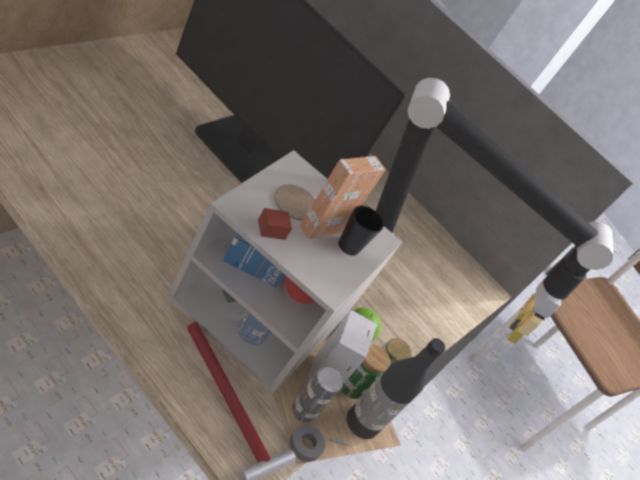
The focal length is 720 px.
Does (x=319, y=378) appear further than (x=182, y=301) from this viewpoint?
No

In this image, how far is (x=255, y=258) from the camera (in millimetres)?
1378

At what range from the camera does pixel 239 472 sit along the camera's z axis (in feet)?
4.236

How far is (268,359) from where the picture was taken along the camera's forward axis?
147.6 cm

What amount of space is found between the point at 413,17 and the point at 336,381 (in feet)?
3.375

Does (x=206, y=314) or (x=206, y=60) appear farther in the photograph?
(x=206, y=60)

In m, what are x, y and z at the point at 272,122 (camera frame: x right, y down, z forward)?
(-0.117, -0.289, 1.775)

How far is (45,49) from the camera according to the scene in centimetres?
182.0

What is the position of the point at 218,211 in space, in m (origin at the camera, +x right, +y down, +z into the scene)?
(-0.181, -0.051, 1.289)

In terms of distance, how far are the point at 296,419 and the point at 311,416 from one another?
3.7 centimetres

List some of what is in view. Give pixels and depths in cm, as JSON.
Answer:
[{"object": "monitor", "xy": [284, 85], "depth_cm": 171.0}, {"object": "box", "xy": [341, 196], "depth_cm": 126.8}]

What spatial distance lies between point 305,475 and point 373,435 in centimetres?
81.6

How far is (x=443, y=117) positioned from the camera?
1362mm

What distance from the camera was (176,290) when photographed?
4.782 ft

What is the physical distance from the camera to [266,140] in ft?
5.936

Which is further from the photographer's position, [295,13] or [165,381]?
[295,13]

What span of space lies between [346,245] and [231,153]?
623 millimetres

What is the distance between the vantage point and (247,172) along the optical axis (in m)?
1.826
